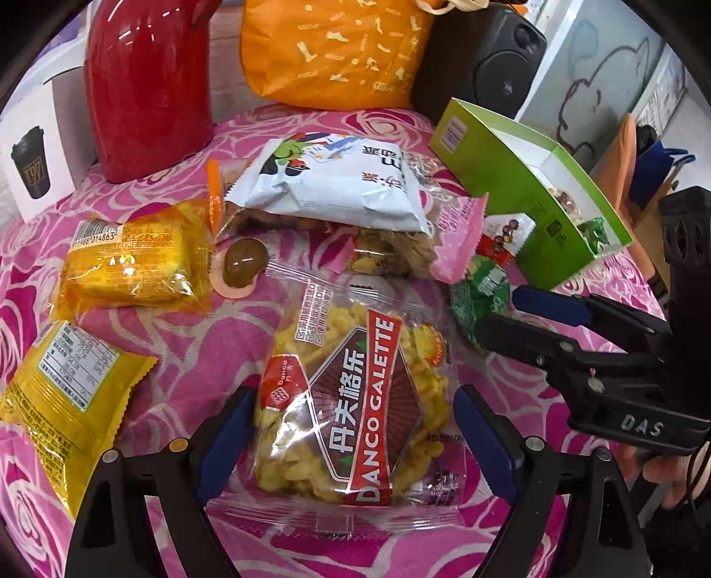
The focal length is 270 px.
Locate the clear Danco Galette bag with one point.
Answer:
(351,414)

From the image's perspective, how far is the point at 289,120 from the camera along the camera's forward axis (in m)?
0.237

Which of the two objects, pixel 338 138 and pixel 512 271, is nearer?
pixel 338 138

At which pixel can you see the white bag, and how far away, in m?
[338,182], 0.113 m

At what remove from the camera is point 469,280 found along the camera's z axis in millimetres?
151

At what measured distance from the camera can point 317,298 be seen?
4.37 inches

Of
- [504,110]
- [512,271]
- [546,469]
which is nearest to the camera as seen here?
[546,469]

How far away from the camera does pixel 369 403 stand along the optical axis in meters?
0.098

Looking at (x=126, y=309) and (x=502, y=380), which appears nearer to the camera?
(x=126, y=309)

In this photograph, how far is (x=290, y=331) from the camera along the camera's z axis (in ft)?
0.331

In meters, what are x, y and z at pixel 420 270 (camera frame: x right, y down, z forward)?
(0.032, -0.021, 0.135)

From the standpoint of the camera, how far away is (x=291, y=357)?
0.096 meters

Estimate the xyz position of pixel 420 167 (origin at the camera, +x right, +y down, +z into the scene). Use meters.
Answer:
(0.054, -0.122, 0.204)

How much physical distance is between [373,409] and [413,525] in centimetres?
6.7

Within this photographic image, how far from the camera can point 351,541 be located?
8.9cm

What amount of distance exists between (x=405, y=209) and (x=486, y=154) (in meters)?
0.161

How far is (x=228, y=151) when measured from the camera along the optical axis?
0.194 metres

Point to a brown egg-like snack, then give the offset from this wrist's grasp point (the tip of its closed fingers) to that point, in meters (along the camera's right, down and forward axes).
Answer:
(245, 267), offset (-0.060, -0.059, 0.006)

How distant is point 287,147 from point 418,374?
0.129m

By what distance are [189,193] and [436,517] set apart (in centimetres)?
25.5
